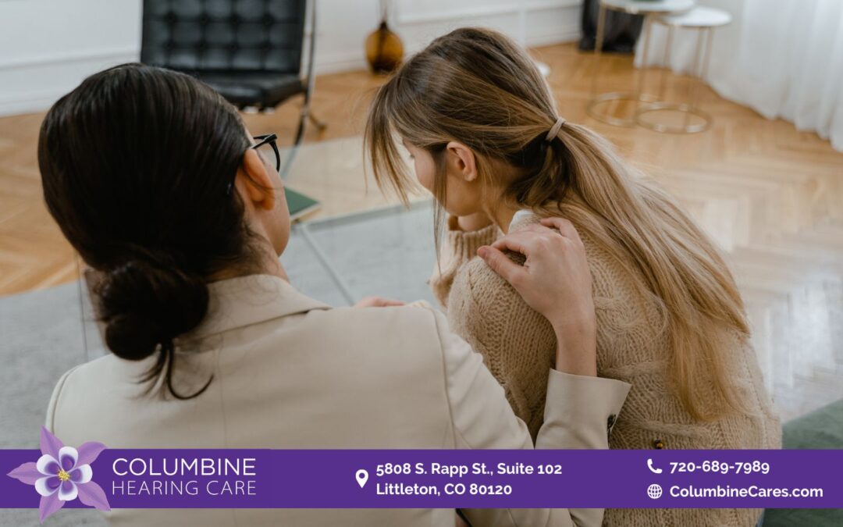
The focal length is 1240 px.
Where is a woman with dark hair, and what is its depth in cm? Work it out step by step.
Position in the image: (265, 334)
Edges: (46, 195), (599, 511)
Apparent span = √((599 - 46)² + (511 - 195)²) = 637 px
Real span ≈ 61.0 cm
Distance from the camera = focal length · real span / apparent span = 1240 · 61.0 / 637 = 118.7 cm
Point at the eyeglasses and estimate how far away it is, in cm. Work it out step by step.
Position in the image: (256, 146)
Edges: (225, 193), (277, 136)
Apparent span = √((277 - 225)² + (193 - 136)²) = 77 px
Real span ≈ 8.5 cm
Distance from the camera = focal length · real span / apparent span = 1240 · 8.5 / 77 = 136.9 cm
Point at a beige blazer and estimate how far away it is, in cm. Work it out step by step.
Position in the image: (325, 401)
Edges: (59, 385), (615, 414)
Apparent span = √((615 - 59)² + (414 - 385)²) = 557 px
Real span ≈ 53.8 cm
Distance from the camera = focal length · real span / apparent span = 1240 · 53.8 / 557 = 119.8 cm
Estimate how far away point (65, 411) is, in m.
1.23
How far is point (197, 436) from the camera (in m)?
1.18
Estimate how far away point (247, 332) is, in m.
1.20
